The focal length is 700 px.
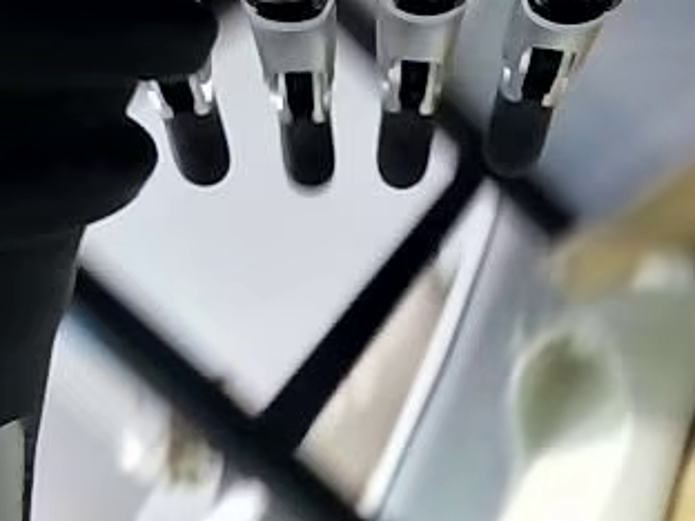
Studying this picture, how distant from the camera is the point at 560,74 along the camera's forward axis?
143 millimetres

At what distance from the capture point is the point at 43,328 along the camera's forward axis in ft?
0.226

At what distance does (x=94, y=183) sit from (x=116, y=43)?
0.012 meters

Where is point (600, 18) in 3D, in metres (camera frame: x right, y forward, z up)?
(0.043, 0.122, 0.041)

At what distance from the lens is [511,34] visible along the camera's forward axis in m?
0.142

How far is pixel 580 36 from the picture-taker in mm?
129

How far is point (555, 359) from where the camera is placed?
418 millimetres

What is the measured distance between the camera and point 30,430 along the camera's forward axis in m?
0.074

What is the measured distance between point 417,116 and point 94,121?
0.116 meters

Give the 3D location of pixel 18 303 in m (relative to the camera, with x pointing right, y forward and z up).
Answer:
(-0.029, 0.064, -0.004)

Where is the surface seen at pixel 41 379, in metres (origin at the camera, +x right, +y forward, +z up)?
(-0.031, 0.072, -0.012)

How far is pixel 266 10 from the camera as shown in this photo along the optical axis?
132mm

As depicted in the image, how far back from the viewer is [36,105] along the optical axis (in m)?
0.056

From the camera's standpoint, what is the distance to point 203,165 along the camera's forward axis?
0.561 ft
